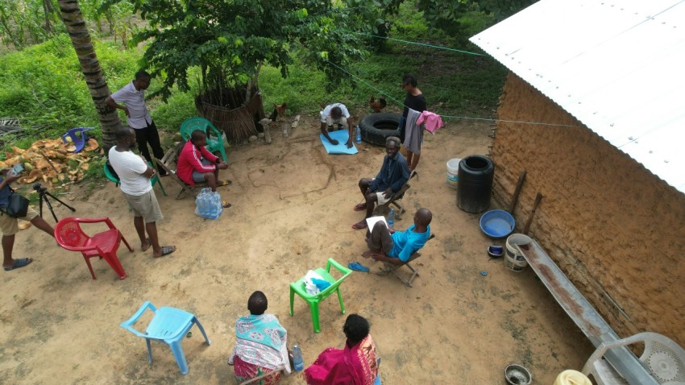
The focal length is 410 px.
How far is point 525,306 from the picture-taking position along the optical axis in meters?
4.82

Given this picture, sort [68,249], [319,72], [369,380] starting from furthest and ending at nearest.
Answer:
[319,72], [68,249], [369,380]

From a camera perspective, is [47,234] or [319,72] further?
[319,72]

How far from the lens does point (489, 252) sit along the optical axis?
17.9 ft

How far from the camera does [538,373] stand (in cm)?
414

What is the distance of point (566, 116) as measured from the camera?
4.66 metres

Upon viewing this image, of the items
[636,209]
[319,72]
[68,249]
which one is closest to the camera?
[636,209]

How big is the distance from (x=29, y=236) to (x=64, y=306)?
71.6 inches

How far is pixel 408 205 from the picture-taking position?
21.1 ft

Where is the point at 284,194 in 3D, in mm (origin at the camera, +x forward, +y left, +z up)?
(6734, 967, -33)

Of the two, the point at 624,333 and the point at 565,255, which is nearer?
the point at 624,333

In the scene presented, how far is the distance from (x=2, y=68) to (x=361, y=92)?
31.5 feet

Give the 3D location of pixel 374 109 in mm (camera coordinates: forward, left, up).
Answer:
(8312, -650, 1687)

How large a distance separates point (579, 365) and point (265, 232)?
4170mm

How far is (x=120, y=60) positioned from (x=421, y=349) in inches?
442

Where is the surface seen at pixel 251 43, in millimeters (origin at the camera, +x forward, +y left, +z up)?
(6336, 1424, 2314)

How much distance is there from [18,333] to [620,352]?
6330 millimetres

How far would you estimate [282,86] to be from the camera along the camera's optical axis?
1020 cm

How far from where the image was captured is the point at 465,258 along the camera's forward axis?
5469 mm

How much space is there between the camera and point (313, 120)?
29.1 ft

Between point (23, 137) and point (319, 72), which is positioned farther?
point (319, 72)

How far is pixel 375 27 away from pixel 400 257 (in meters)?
5.35

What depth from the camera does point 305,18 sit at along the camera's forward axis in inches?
272
